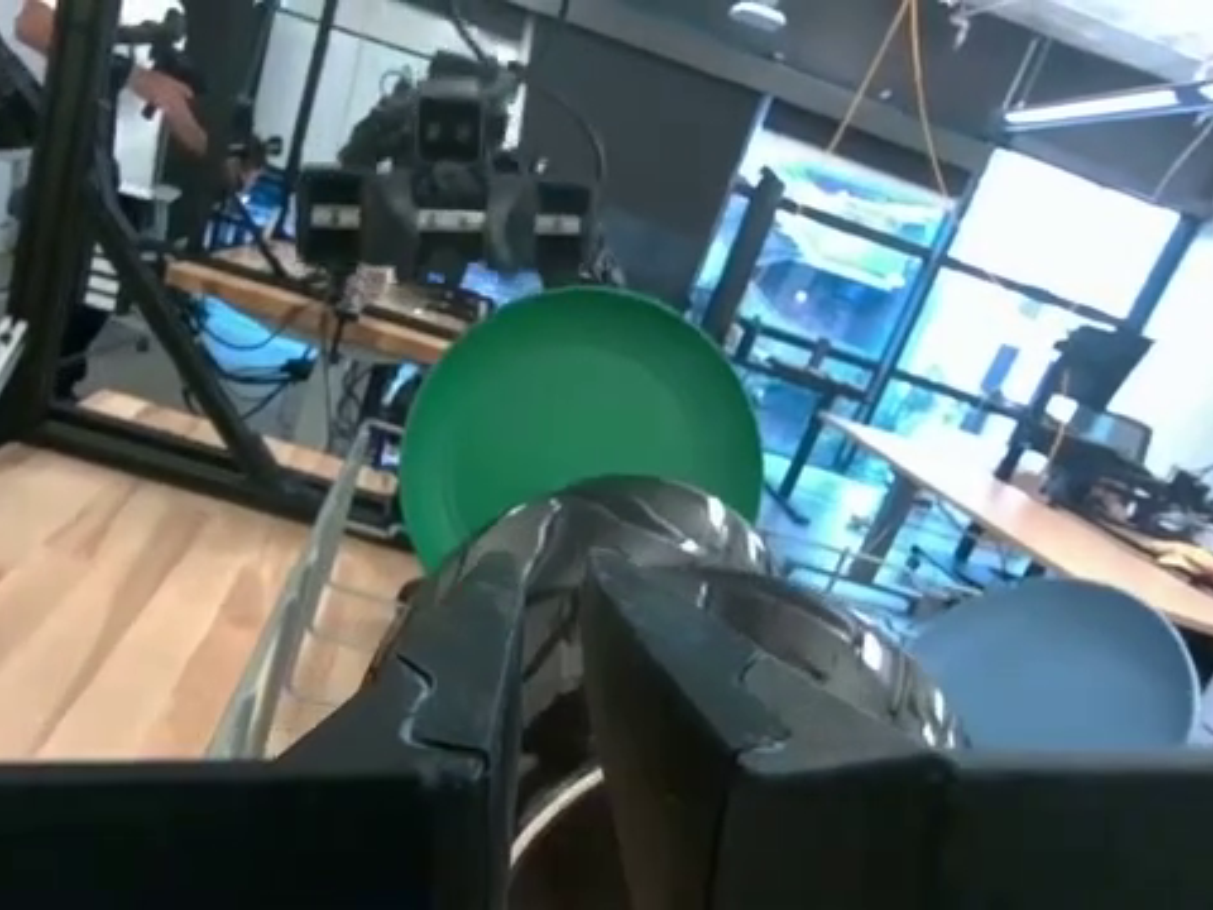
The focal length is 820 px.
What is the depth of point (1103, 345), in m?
3.76
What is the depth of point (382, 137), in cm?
52.8
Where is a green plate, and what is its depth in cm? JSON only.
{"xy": [585, 390], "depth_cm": 57.0}
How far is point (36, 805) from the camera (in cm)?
3.5
